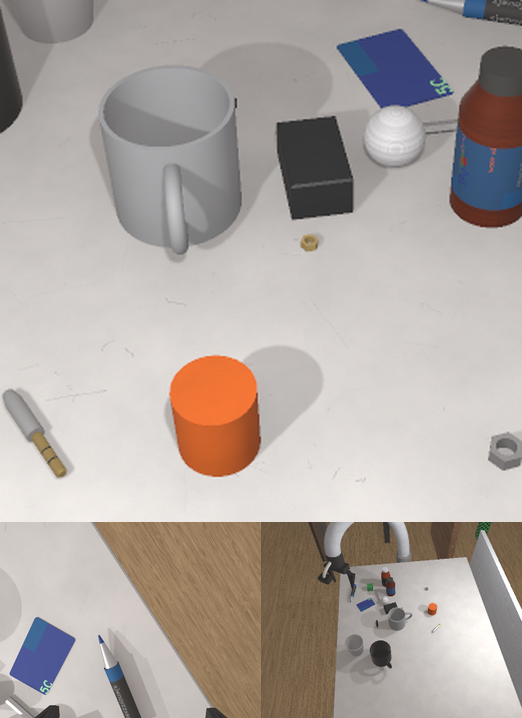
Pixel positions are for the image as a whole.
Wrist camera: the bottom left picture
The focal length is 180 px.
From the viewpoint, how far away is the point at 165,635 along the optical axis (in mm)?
205

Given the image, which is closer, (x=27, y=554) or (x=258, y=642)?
(x=27, y=554)

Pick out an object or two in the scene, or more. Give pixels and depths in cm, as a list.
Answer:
- card [42, 655]: 22.0 cm
- marker [119, 682]: 19.9 cm

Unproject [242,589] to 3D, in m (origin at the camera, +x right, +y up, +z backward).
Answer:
(0.631, 0.172, -1.024)

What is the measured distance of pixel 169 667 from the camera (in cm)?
21.0

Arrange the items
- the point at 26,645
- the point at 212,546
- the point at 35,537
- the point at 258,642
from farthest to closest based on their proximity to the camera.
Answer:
the point at 258,642 > the point at 212,546 > the point at 26,645 > the point at 35,537

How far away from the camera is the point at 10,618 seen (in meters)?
0.22

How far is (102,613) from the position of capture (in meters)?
0.21

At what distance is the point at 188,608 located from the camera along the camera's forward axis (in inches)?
41.96

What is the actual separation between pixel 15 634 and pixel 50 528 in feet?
0.42

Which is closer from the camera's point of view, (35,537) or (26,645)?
(35,537)

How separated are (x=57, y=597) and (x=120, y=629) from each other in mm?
81

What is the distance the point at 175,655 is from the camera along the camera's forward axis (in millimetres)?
207

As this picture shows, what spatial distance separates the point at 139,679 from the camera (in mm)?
215

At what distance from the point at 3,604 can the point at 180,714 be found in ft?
0.82

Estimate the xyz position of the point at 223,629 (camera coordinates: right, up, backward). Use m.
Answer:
(0.550, -0.056, -1.069)

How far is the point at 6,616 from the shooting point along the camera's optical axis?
0.708ft

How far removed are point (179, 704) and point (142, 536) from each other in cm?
98.6
